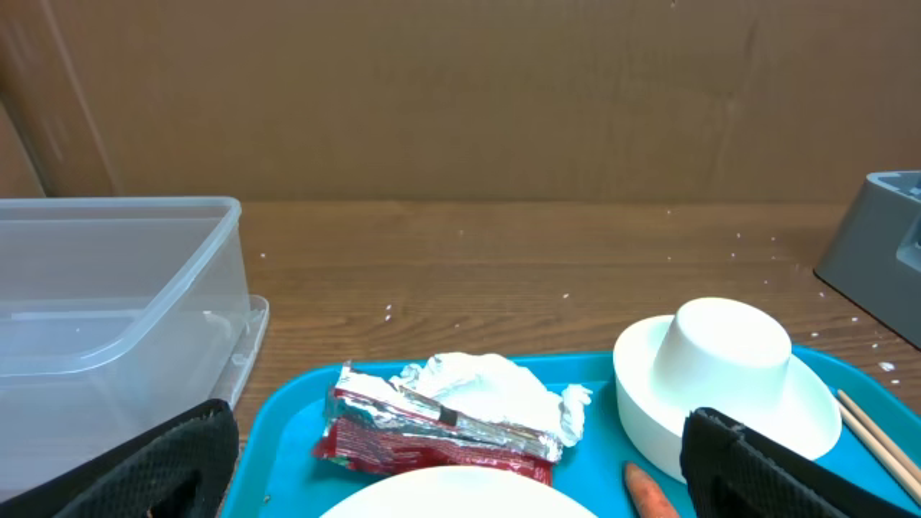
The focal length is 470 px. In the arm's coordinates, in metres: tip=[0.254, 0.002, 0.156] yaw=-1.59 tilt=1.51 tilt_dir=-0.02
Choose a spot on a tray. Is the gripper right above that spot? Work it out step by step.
Tray: pixel (289, 484)
Where the gripper would land: below the picture
Error right in the picture: about -0.093 m
Error up in the picture: about 0.099 m
Picture right, in the arm's axes = (cos(yaw), sin(yaw)) = (cos(-1.59), sin(-1.59)) = (-0.019, -1.000)
Picture up, in the arm's axes = (-sin(yaw), cos(yaw)) = (1.000, -0.019)
Move = error right * picture right + error up * picture up = -0.093 * (-0.019, -1.000) + 0.099 * (1.000, -0.019) = (0.101, 0.091) m
New position = tip + move = (0.254, 0.002) + (0.101, 0.091) = (0.355, 0.093) m
Length of the move = sqrt(0.101^2 + 0.091^2) = 0.136 m
Lined up (within 0.02 m)? 0.136 >= 0.02, so no
